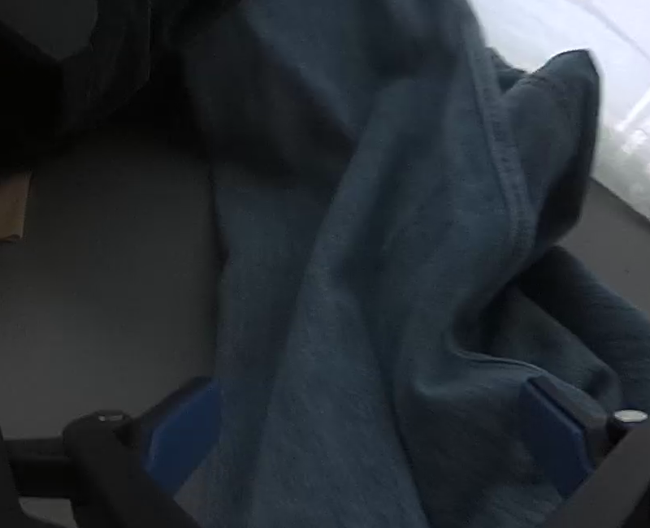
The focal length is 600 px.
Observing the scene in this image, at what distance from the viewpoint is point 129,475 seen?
0.249 feet

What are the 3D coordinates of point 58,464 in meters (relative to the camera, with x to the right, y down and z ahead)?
(-0.042, 0.031, 0.085)

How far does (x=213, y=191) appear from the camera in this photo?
274 millimetres

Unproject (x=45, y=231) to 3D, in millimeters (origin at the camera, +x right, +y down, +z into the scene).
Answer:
(-119, -13, 238)

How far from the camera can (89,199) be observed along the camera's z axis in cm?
25.6

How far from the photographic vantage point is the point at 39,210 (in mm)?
244

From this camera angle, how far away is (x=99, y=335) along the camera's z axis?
0.210m

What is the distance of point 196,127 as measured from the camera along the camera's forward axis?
304 mm

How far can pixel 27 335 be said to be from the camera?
0.203 meters

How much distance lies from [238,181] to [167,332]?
86 millimetres

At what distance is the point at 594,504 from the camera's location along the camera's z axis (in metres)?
0.066

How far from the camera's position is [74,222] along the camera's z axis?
0.803 ft

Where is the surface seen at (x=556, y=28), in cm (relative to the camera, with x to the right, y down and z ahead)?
(17.4, -18.0, 41.0)
